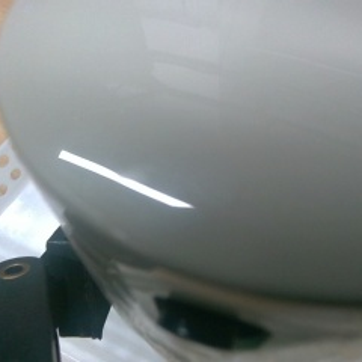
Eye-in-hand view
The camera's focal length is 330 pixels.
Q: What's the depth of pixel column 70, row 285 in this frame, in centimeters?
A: 7.5
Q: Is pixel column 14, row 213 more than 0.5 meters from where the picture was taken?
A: No
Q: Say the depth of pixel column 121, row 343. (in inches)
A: 7.2
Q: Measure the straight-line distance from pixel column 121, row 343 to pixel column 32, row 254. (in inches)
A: 3.2
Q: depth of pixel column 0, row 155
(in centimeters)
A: 21.6
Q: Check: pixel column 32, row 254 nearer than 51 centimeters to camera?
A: Yes
